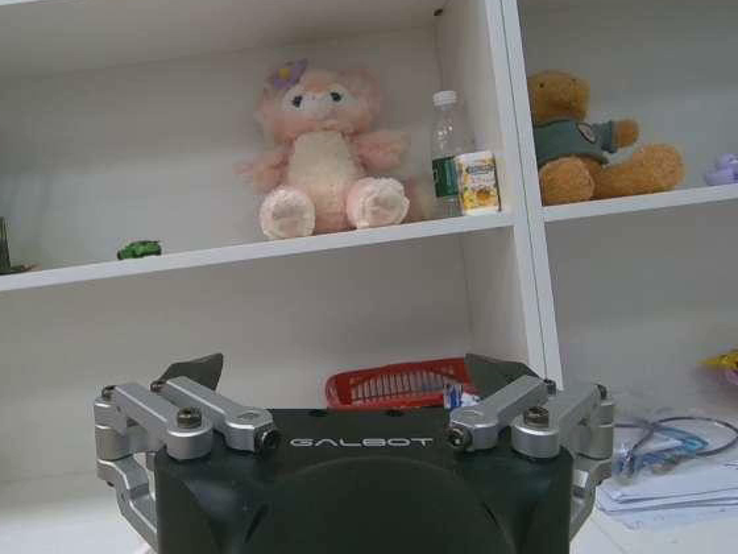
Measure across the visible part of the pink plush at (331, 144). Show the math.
Physical size ≈ 19.8 cm
Edge pixels: (266, 153), (402, 135)
Size in pixels = sqrt((402 - 266)^2 + (153 - 135)^2) = 137 px
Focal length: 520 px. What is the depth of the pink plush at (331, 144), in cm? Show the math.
Distance from the camera = focal length * physical size / size in pixels = 520 * 19.8 / 137 = 75.2 cm
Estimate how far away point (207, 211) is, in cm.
86.6
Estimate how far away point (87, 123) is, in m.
0.863
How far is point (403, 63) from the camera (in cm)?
86.2
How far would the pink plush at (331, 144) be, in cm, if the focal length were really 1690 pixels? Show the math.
Distance from the camera = focal length * physical size / size in pixels = 1690 * 19.8 / 137 = 244.2 cm
